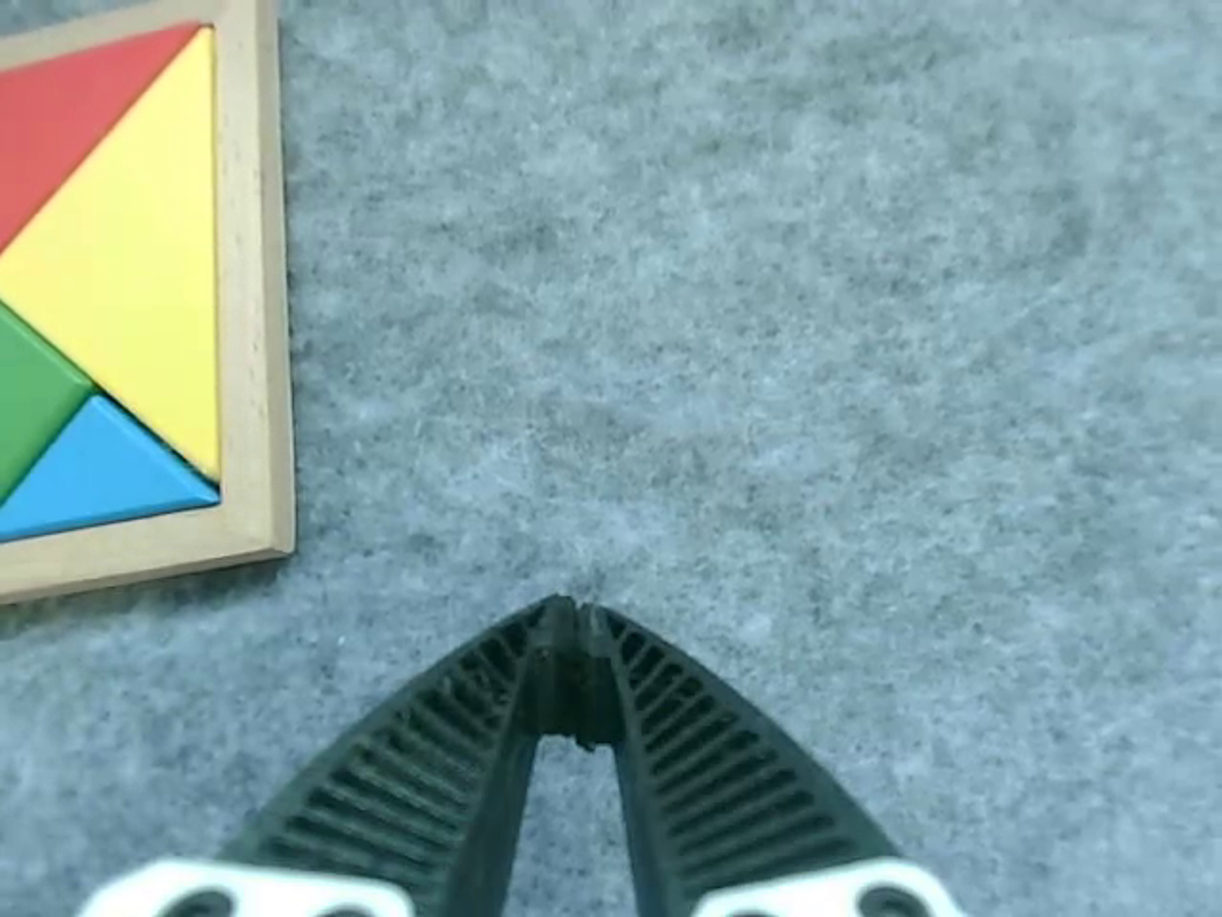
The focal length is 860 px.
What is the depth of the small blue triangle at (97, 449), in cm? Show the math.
Physical span ~ 2.4 cm
Edge pixels: (88, 399), (110, 521)
Span in pixels = sqrt((110 - 88)**2 + (521 - 399)**2) = 124 px
Distance from the camera = focal length * physical span / span in pixels = 860 * 2.4 / 124 = 16.6 cm
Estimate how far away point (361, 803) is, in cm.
8.7
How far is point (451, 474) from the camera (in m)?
0.154
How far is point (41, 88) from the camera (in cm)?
17.6
